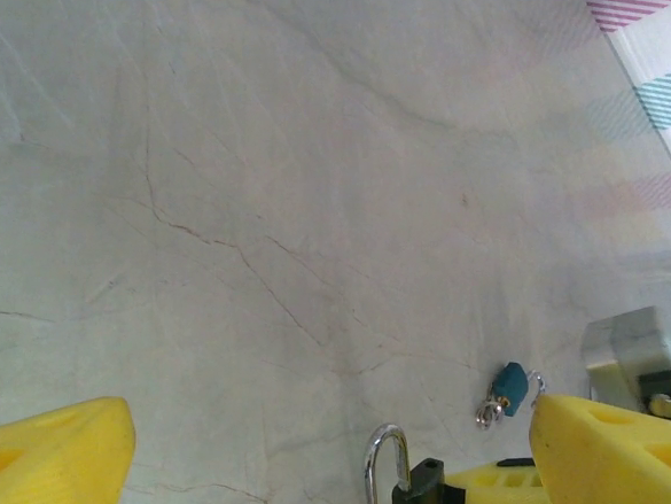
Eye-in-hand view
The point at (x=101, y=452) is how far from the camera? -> Approximately 81 mm.
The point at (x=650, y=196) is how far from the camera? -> Somewhere near 548 mm.
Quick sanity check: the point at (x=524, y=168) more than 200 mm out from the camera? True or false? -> True.
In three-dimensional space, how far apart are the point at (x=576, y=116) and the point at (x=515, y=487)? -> Best guess: 374 mm.
